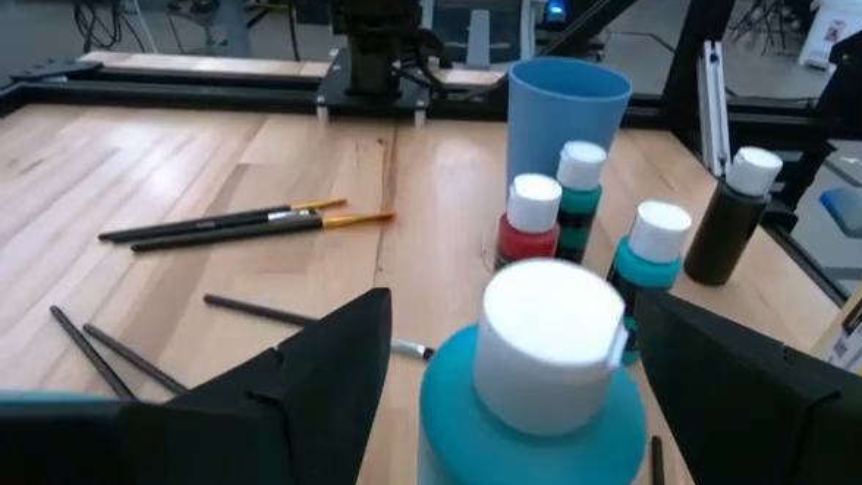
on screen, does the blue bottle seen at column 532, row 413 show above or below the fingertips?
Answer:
below
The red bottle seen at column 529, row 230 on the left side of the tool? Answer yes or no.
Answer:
no
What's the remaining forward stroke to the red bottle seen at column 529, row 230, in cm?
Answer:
13.9cm
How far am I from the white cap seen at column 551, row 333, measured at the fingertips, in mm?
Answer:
27mm
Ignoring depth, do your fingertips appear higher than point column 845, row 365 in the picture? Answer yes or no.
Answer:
yes
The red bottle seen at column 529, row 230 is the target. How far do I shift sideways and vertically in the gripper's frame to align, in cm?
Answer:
right: 1.9cm; down: 3.1cm
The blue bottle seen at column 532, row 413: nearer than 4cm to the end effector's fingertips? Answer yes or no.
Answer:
yes
